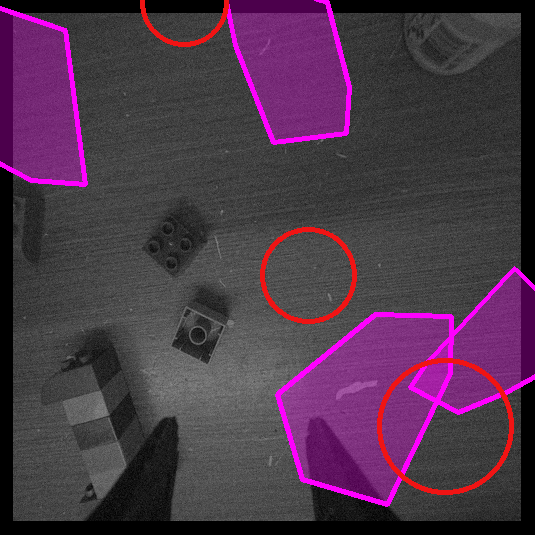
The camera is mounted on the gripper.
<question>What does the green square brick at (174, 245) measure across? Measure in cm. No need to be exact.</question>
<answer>3</answer>
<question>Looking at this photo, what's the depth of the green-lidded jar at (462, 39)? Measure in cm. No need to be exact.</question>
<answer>16</answer>
